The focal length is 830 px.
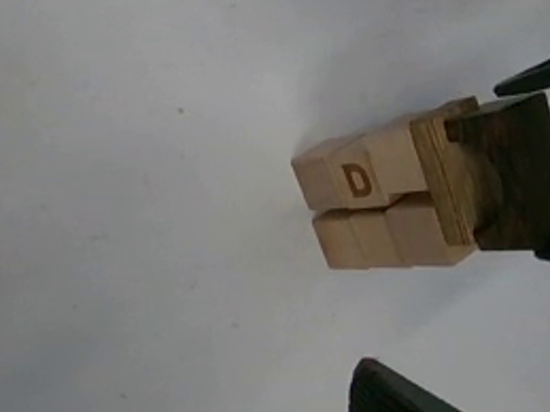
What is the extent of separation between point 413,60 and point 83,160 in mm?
224

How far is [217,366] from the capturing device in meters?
0.42

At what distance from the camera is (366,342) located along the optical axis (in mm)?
484

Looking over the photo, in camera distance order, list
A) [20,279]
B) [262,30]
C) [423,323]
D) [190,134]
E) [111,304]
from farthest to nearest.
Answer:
[423,323], [262,30], [190,134], [111,304], [20,279]

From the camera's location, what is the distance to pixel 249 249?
43.7 cm

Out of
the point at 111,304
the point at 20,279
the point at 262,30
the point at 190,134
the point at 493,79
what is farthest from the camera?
the point at 493,79

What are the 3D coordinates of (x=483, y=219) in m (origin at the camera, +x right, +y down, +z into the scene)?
(0.088, 0.007, 0.378)

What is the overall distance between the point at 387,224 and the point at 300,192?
61 millimetres

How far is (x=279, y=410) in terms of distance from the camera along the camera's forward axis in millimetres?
443

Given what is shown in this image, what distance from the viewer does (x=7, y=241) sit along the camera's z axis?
14.02 inches

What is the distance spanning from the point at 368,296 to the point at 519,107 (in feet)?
0.54

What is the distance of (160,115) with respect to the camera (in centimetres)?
40.8

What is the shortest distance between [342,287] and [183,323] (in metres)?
0.10

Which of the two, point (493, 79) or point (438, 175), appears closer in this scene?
point (438, 175)

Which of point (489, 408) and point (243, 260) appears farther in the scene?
point (489, 408)

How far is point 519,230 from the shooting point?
14.28 inches

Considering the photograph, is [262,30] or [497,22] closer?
[262,30]

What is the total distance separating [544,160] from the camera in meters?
0.36

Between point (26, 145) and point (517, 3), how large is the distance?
1.155 ft

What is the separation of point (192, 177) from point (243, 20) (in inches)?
3.48

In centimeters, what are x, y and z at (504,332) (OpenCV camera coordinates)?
(14.4, 8.2, 55.5)

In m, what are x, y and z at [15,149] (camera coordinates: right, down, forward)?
(-0.115, -0.025, 0.361)

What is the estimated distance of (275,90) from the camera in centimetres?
45.1
